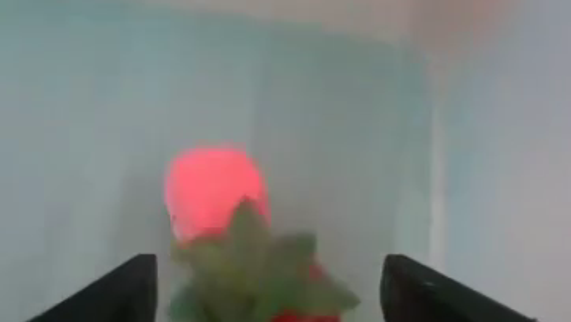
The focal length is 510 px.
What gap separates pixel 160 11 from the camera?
174mm

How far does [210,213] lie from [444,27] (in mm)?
118

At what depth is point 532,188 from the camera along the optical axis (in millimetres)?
171

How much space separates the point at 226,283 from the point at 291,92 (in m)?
0.075

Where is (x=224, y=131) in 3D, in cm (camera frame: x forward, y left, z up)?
(16.0, 1.9, 0.9)

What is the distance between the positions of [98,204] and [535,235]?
5.21 inches

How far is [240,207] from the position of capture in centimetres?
12.6

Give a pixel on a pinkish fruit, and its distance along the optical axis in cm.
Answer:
(215, 190), 12.8 cm

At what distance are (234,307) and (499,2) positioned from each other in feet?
0.510

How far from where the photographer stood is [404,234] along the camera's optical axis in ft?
0.514

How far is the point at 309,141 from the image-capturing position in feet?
0.537

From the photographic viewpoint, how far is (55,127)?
150 mm

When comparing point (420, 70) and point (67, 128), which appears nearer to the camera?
point (67, 128)

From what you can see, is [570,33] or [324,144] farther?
[570,33]

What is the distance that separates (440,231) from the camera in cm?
15.9

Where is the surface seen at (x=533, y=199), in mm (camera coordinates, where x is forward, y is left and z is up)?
(170, -77, -12)

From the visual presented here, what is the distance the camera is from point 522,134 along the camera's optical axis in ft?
0.589

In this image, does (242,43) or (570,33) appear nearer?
(242,43)
